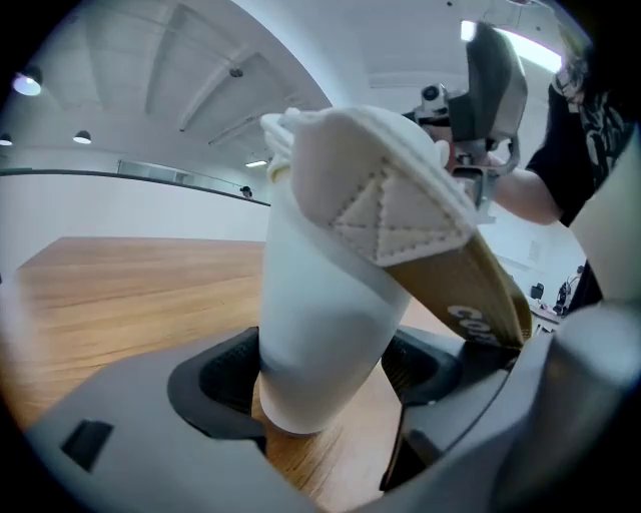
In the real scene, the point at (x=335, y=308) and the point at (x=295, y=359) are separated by 5.1 centimeters, point to point.
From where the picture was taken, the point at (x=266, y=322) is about 9.8 centimeters away.
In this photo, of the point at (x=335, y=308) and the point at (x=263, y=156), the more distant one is the point at (x=263, y=156).
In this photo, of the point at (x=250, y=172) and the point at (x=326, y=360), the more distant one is the point at (x=250, y=172).
